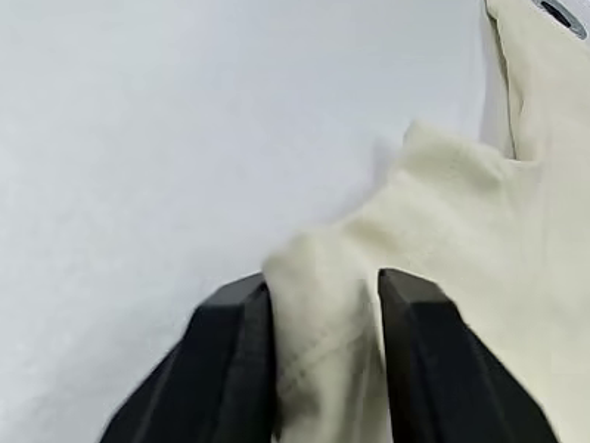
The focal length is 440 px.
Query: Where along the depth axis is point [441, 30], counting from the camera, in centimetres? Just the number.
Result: 24.1
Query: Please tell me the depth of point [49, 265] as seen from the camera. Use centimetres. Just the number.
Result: 10.3
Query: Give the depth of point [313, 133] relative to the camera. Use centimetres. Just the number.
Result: 15.3
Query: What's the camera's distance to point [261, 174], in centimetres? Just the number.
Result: 13.6
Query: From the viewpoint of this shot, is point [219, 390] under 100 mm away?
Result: yes
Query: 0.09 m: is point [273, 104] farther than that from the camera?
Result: yes
